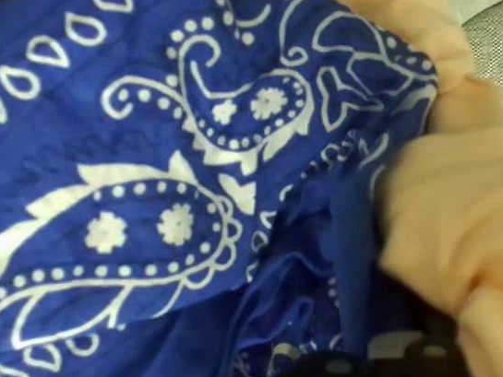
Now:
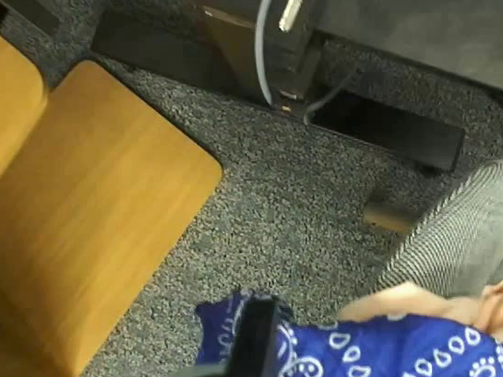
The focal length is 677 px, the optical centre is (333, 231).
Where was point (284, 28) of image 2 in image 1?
out of view
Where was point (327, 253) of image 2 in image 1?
hidden
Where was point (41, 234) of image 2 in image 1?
out of view
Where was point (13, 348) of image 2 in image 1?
out of view
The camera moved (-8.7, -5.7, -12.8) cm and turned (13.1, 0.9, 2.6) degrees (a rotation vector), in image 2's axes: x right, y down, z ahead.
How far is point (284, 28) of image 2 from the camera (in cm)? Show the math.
In image 1: out of view, so can't triangulate
Depth ~ 32.7 cm
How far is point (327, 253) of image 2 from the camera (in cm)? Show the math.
In image 1: hidden, so can't triangulate
Depth ~ 115.5 cm
